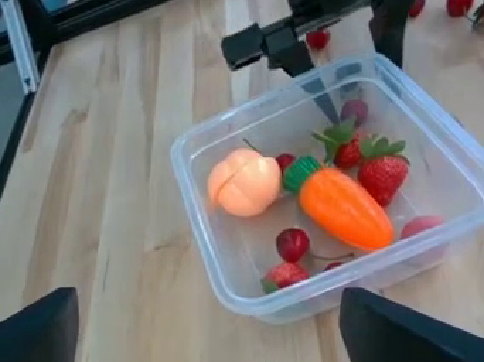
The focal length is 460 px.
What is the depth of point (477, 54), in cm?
38.0
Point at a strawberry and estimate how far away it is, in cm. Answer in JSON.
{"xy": [384, 168], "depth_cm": 31.6}
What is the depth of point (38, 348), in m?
0.08
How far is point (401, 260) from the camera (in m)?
0.24
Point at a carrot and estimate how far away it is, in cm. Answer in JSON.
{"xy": [337, 201], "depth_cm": 30.4}
